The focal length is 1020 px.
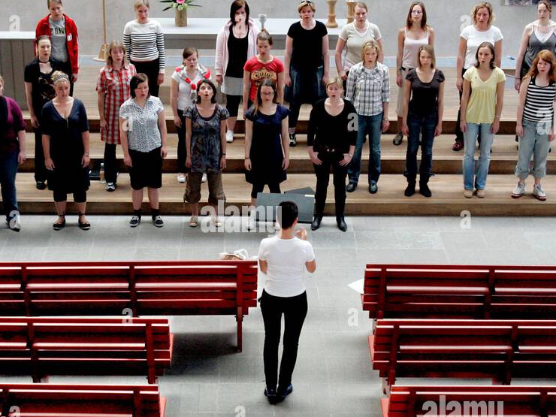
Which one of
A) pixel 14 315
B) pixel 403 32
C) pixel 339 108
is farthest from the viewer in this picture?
pixel 403 32

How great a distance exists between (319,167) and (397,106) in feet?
6.34

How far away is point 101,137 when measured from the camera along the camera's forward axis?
33.9 feet

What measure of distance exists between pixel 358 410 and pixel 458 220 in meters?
3.94

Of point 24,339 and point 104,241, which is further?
point 104,241

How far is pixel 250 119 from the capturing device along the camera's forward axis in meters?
9.38

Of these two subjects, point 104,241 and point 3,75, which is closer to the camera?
point 104,241

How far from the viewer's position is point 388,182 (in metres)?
11.0

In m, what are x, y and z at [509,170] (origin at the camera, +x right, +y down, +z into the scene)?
(2.53, -0.42, 11.32)

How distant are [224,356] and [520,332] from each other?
2.19 m

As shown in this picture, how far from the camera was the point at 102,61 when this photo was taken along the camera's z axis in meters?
13.9

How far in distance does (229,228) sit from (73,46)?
2777mm

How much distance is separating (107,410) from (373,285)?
2391 mm

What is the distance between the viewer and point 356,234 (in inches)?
392

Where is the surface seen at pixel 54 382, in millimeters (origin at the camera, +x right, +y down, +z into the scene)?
(-1602, 1249, 7225)

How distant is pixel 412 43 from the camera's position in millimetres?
10733

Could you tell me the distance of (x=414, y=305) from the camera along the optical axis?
295 inches

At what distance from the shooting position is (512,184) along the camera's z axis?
36.2ft

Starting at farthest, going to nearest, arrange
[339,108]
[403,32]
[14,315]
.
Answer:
1. [403,32]
2. [339,108]
3. [14,315]

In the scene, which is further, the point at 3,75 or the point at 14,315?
the point at 3,75

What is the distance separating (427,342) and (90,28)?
31.4 ft

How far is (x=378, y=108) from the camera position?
33.1 feet

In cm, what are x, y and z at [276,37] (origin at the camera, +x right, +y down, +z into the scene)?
(-2, -203, 1229)
